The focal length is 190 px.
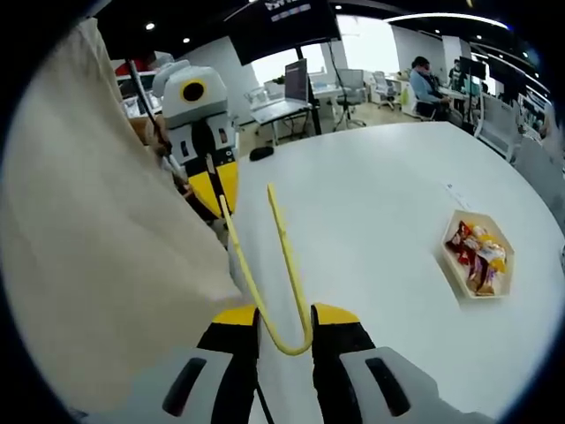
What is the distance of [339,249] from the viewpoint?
0.326 m

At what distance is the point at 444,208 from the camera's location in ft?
1.034

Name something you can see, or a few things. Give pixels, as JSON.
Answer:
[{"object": "container", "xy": [479, 253]}]

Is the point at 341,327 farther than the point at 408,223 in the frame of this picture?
No

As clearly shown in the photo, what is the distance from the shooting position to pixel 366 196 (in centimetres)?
40.4

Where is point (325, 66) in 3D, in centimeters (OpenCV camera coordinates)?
(98.2, -376.8, 343.5)

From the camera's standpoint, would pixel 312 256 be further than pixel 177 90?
Yes

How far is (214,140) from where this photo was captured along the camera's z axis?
17.8cm

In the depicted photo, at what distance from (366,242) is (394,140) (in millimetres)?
502

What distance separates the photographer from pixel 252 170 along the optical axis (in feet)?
2.037

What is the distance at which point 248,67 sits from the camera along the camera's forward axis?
315.1cm

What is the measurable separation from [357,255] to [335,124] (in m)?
2.702

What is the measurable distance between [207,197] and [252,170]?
49.2 cm

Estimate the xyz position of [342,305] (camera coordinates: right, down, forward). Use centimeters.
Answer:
(8.7, 13.2, 25.3)

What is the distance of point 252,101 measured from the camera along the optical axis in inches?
86.83

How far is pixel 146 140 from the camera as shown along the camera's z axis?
237 mm

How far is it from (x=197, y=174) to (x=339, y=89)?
7.366 ft

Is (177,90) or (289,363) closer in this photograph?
(177,90)
